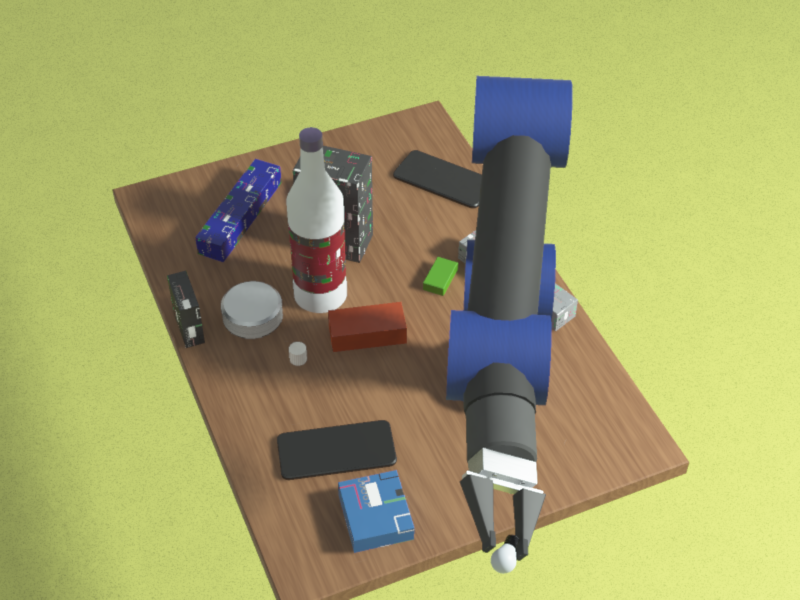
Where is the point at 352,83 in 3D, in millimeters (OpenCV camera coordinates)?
(-132, -603, 3686)

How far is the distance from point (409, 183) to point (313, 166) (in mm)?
376

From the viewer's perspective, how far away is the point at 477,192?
6.724ft

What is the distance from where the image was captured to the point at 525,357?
1.420m

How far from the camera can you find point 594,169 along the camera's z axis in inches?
135.88

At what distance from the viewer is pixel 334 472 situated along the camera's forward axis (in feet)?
5.584

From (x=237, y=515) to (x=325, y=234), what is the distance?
112.3 cm

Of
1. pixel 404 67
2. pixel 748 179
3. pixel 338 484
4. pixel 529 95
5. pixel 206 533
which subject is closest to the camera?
pixel 529 95

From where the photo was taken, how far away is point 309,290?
186.0cm

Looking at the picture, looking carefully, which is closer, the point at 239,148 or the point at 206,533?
the point at 206,533

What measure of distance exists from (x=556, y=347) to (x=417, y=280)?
0.759ft

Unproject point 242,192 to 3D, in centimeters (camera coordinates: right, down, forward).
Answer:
(-23.9, -16.3, 200.7)

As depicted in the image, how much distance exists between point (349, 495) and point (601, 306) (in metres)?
1.591

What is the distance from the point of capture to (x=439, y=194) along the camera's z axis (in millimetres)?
2050

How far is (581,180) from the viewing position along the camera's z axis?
3.423 meters

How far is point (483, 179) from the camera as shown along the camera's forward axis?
1.516 m

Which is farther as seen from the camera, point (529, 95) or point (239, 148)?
point (239, 148)

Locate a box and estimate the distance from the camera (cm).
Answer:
[375,511], 163.5 cm
